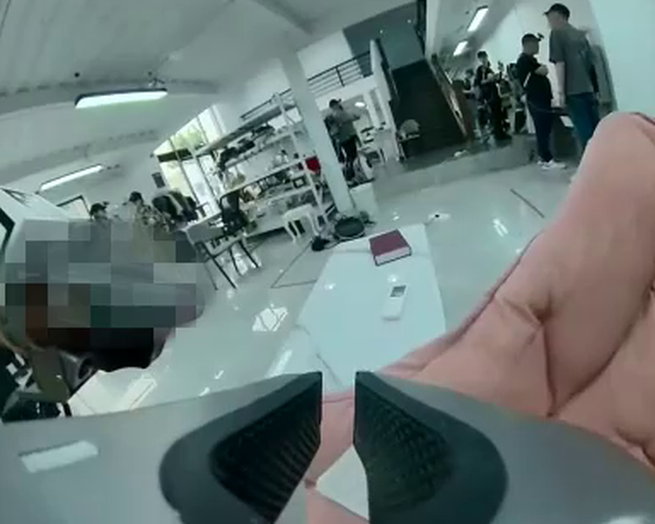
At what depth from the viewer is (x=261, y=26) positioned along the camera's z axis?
2.564 m

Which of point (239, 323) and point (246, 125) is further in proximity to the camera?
point (246, 125)

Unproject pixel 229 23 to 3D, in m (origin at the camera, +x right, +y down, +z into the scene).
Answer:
(-1.185, -2.755, 2.240)

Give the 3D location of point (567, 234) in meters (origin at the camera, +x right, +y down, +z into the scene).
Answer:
(0.311, -0.032, 0.259)

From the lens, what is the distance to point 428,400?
0.252 feet

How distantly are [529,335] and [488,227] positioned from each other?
202.1cm

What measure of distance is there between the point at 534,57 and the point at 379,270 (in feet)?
10.783

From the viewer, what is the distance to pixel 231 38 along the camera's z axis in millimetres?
2589

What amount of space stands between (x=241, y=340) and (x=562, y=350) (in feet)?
6.410

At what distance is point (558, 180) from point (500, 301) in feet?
9.757

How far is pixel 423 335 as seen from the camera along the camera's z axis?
652 millimetres

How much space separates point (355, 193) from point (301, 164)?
1.053 m

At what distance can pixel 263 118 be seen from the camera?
3626mm

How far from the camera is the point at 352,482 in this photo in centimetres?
32.1

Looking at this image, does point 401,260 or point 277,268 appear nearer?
point 401,260

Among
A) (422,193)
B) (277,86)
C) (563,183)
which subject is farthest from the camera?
(277,86)

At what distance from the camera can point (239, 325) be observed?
209.9 cm

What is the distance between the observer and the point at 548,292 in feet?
0.885

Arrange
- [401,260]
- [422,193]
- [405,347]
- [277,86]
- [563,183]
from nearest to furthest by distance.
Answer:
[405,347], [401,260], [563,183], [422,193], [277,86]

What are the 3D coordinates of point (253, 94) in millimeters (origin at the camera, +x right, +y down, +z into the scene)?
(-1406, -3074, 4185)

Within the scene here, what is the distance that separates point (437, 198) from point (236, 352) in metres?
2.810

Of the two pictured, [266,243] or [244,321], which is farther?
[266,243]

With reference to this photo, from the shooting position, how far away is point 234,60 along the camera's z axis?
3224mm
